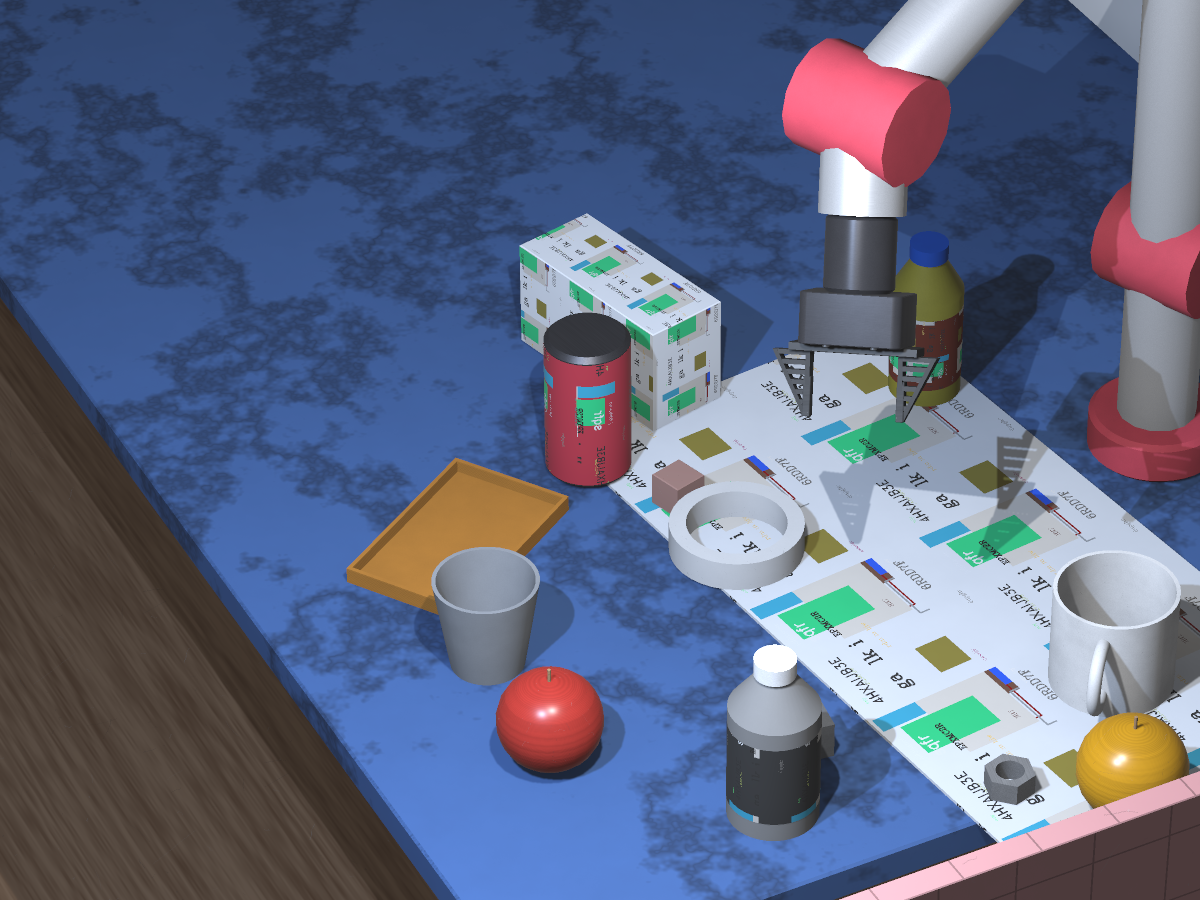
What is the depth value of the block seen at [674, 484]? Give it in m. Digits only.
3.79
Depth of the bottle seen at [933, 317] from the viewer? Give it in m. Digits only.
3.86
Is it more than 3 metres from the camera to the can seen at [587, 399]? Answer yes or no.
Yes
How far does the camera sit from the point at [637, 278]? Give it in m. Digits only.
3.89
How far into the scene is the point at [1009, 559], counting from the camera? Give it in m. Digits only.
3.76
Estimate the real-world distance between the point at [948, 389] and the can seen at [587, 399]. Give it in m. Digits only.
0.31
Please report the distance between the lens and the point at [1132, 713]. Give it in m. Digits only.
3.51
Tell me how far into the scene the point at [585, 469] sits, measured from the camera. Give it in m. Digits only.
3.82
